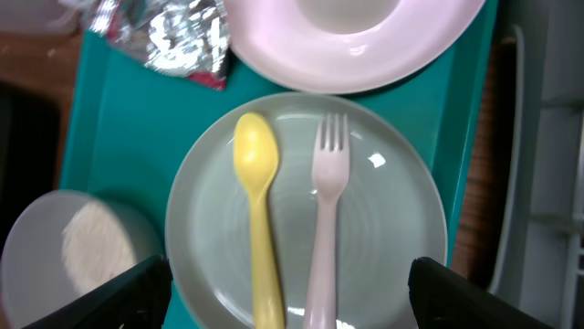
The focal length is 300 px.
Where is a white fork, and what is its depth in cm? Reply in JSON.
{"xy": [331, 161], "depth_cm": 20.7}
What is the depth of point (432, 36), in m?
0.189
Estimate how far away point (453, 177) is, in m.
0.182
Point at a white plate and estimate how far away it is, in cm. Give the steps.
Location: (325, 46)
Edge pixels: (232, 47), (447, 47)
Span in pixels = 447 − 232 = 215 px
True span ≈ 13.7 cm
Distance = focal length × true span / span in pixels = 300 × 13.7 / 215 = 19.1 cm
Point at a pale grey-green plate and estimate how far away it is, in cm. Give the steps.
Location: (392, 224)
Edge pixels: (167, 211), (442, 211)
Span in pixels = 442 − 167 = 275 px
True span ≈ 18.7 cm
Distance = focal length × true span / span in pixels = 300 × 18.7 / 275 = 20.4 cm
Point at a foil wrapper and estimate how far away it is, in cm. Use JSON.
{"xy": [171, 33], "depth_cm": 20.2}
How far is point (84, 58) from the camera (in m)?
0.249
